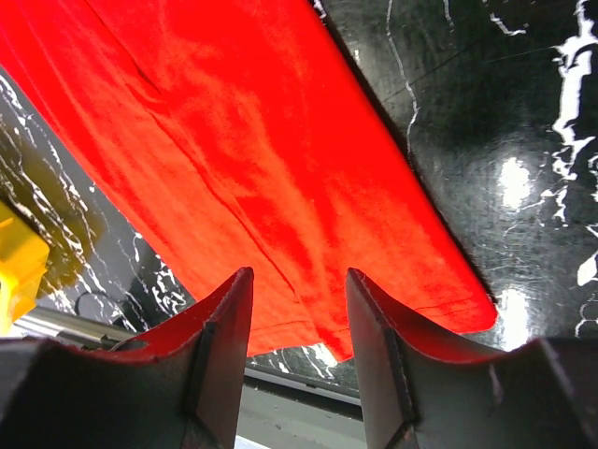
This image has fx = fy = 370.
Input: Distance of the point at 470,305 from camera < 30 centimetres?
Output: Yes.
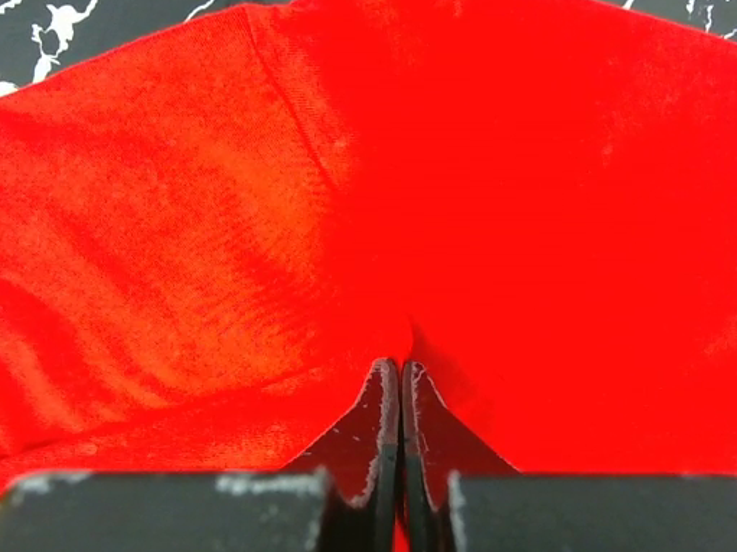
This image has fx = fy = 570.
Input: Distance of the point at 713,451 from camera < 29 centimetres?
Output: Yes.
